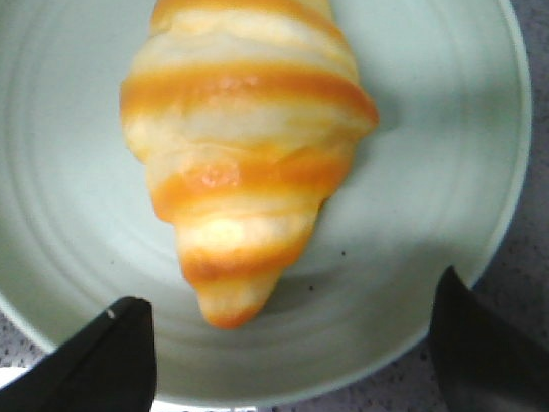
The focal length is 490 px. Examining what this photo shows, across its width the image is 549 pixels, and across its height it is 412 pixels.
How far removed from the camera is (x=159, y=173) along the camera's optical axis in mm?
152

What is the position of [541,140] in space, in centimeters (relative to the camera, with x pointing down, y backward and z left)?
(-2.5, -18.9, -10.2)

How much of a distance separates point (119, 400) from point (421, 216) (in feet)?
0.387

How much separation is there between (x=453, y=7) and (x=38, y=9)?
0.496ft

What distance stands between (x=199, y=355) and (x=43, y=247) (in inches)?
2.62

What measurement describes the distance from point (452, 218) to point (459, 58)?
5.8 centimetres

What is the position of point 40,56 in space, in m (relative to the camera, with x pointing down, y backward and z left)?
(-0.055, -0.185, 0.087)

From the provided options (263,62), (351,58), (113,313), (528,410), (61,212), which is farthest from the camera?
(61,212)

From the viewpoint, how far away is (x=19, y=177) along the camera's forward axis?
7.03 inches

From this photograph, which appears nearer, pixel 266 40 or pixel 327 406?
pixel 266 40

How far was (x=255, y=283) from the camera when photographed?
6.05 inches

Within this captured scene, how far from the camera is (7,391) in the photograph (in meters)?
0.078

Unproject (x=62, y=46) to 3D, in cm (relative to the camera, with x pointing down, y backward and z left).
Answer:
(-6.0, -18.8, 8.0)

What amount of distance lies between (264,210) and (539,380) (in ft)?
0.285

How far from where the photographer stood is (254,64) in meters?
0.139

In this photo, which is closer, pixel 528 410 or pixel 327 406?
pixel 528 410

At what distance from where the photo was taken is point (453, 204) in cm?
17.0

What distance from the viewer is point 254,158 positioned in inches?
5.60

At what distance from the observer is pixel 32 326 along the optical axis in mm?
157

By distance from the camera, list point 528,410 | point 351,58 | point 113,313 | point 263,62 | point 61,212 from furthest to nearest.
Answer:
point 61,212 > point 351,58 > point 263,62 > point 113,313 > point 528,410

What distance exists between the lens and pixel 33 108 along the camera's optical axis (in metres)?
0.184

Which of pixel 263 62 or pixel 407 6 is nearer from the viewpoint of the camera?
pixel 263 62

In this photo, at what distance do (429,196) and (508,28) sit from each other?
0.062 meters
